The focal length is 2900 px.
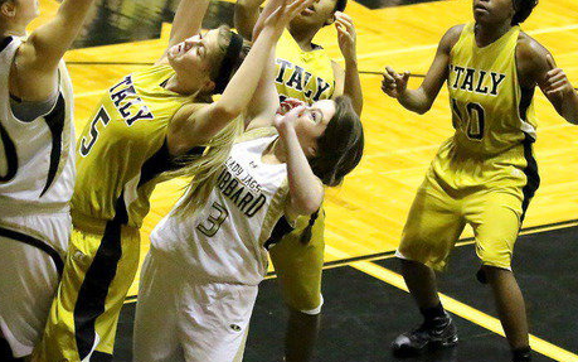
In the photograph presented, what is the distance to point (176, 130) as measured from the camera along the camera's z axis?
8.54 m

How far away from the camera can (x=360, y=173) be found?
601 inches

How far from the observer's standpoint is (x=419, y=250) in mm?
11095

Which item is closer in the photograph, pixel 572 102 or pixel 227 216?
pixel 227 216

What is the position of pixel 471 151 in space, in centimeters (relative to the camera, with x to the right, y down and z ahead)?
(70, -11, 1120)

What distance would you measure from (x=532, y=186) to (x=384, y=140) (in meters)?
4.90

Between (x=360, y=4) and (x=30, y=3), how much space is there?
1255 centimetres

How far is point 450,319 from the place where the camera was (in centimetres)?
1159

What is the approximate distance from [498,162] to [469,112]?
226 mm

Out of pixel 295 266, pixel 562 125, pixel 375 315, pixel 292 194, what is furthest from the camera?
pixel 562 125

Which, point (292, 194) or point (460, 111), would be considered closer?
point (292, 194)

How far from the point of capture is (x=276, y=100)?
9280mm

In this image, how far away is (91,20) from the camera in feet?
66.3

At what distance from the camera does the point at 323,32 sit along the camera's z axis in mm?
19656

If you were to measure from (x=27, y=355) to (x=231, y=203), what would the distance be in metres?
0.79

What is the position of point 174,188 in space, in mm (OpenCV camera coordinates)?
(-587, 39, 14875)

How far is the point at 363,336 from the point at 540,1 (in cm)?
970

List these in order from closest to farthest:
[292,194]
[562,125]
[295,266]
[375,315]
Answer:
1. [292,194]
2. [295,266]
3. [375,315]
4. [562,125]

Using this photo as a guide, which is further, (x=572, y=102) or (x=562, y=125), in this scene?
(x=562, y=125)

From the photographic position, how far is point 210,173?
29.0 feet

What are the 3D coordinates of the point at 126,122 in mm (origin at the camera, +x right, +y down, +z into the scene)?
(-486, -173, 8686)

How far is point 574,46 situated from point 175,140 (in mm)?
10925

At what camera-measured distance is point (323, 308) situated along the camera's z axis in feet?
40.1
